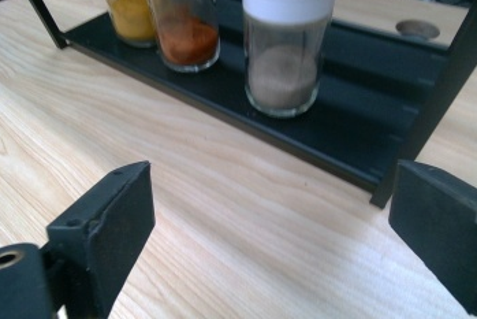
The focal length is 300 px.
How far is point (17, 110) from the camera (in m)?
0.286
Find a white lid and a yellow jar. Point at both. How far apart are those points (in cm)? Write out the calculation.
White lid: pixel (278, 7), depth ≈ 17.2 cm
Yellow jar: pixel (130, 14), depth ≈ 29.4 cm
Gap across the image ≈ 14.3 cm
Depth gap = 29.4 − 17.2 = 12.2 cm
Total distance = √(gap across the image² + depth gap²) = √(14.3² + 12.2²) = 18.8 cm
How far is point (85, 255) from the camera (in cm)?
6.1
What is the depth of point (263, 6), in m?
0.175
